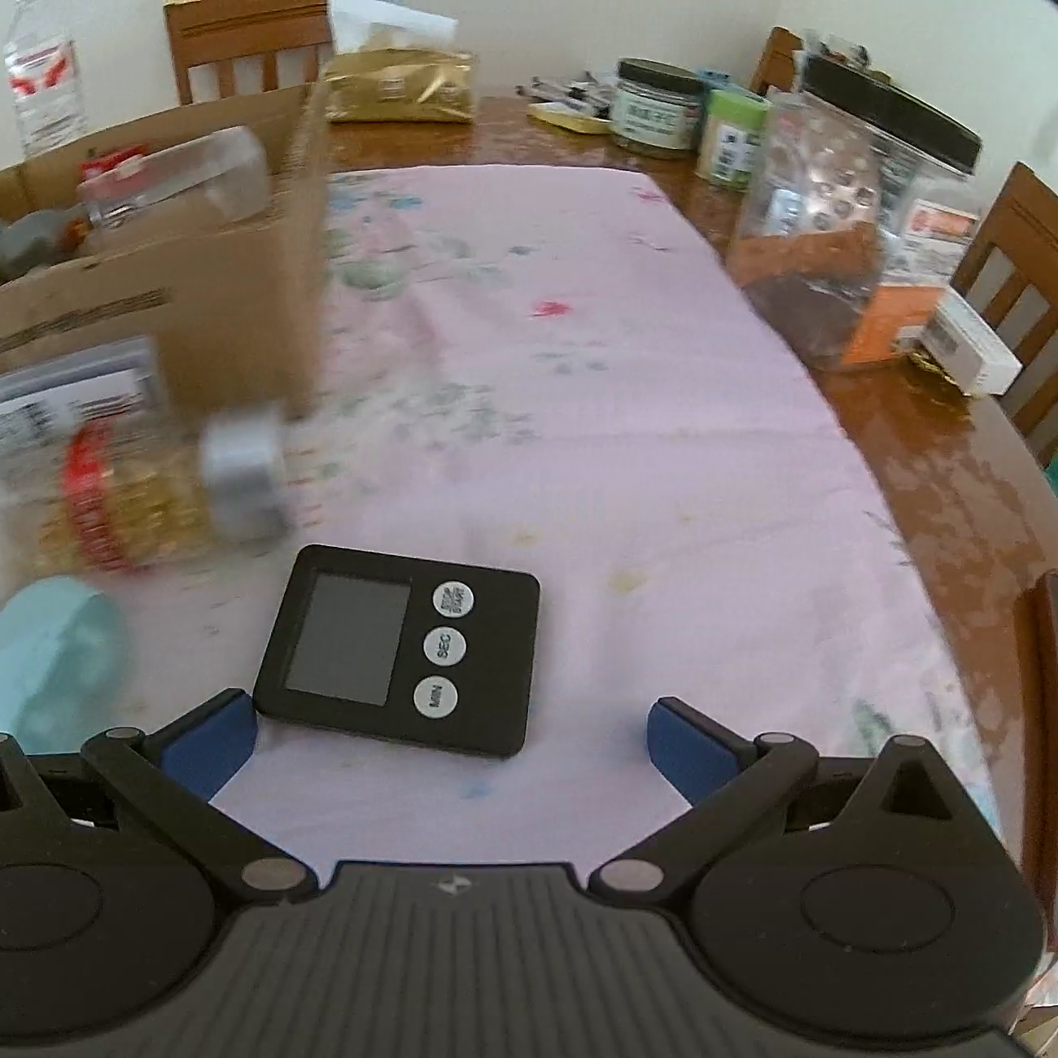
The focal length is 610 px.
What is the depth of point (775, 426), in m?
0.212
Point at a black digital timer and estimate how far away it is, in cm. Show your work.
Location: (398, 660)
Endpoints: (271, 633), (533, 668)
Span in pixels = sqrt((533 - 271)**2 + (668 - 633)**2) = 264 px
Real span ~ 6.8 cm
Distance = focal length * real span / span in pixels = 610 * 6.8 / 264 = 15.7 cm
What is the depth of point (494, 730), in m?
0.142
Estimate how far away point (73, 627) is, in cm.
13.6
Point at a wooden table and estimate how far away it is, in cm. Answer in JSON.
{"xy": [964, 456], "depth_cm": 21.7}
